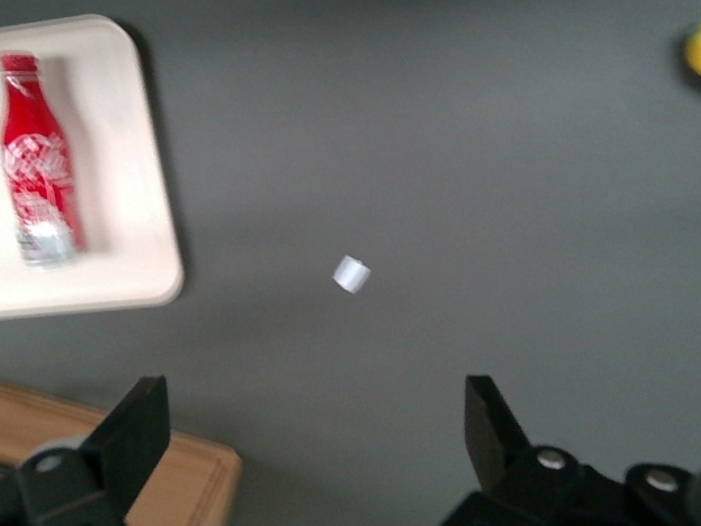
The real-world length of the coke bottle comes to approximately 18.7 centimetres.
